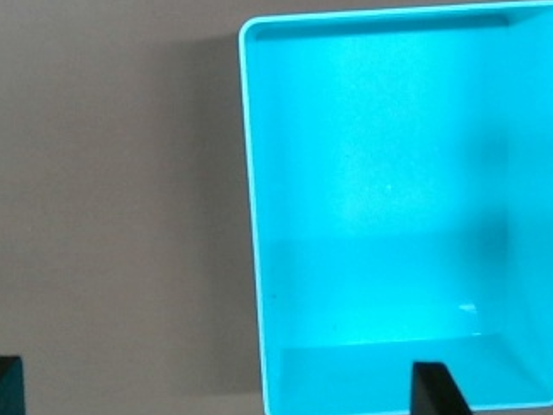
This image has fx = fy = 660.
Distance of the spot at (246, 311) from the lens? 63.0 centimetres.
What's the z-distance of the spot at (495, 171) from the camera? 59.9 centimetres.
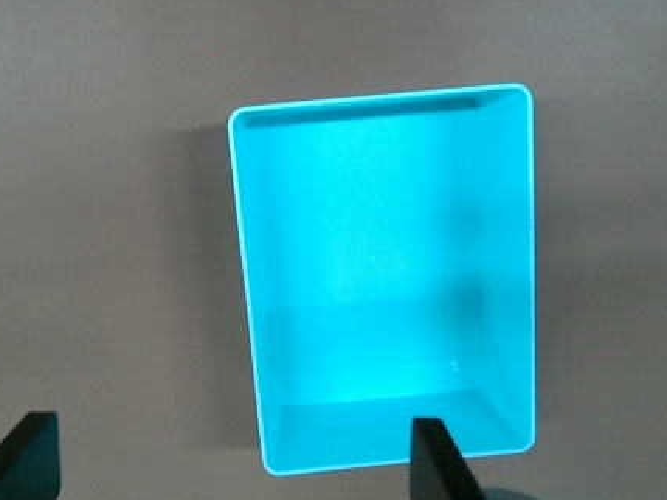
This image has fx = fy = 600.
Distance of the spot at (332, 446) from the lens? 57.0 centimetres.
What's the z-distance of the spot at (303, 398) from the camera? 63.5 centimetres.
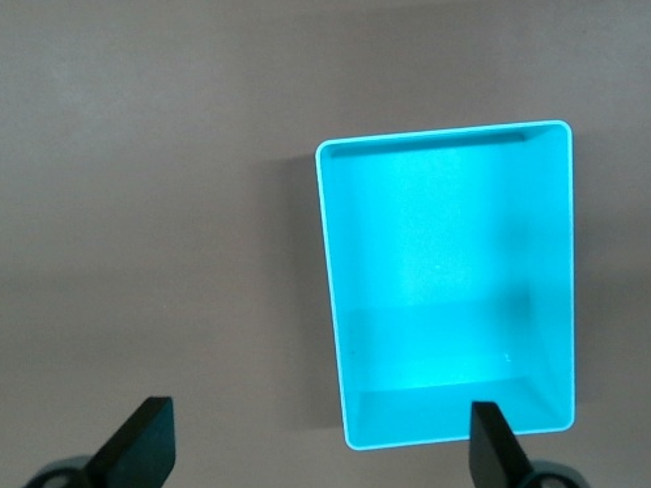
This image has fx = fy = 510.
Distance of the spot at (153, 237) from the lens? 60.1 centimetres.
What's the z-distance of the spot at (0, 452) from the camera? 66.6 centimetres.
